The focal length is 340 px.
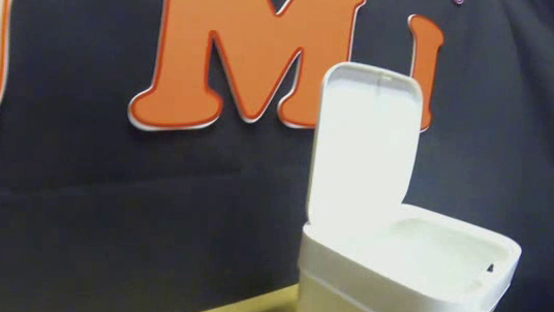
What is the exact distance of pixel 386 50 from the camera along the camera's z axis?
595 millimetres

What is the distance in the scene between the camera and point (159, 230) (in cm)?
44.7

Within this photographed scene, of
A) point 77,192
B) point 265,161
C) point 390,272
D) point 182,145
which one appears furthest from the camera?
point 265,161

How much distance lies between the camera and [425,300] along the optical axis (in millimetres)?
203

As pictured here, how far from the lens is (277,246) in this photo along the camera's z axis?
1.950 feet

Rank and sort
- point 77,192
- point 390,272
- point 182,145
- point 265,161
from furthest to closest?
point 265,161
point 182,145
point 77,192
point 390,272

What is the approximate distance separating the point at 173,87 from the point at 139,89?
0.139 ft

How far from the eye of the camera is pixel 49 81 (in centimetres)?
31.1

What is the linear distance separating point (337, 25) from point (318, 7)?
0.049 m

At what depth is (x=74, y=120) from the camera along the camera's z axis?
0.341 m

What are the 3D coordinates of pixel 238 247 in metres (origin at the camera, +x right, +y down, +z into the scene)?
(-0.063, 0.177, 0.543)

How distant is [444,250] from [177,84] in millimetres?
419

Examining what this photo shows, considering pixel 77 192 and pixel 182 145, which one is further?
pixel 182 145

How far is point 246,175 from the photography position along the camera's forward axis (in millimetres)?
499

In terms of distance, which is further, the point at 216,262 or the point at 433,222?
the point at 216,262

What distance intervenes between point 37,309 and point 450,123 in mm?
1042

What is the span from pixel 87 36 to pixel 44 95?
0.313ft

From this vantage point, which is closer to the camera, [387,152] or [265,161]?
[387,152]

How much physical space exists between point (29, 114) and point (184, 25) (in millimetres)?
225

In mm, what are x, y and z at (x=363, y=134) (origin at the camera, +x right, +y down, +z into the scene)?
(99, -29, 370)

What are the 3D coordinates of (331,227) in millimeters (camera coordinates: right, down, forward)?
(65, 90, 370)

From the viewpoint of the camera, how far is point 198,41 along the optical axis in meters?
0.390

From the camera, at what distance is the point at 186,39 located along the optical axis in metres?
0.382
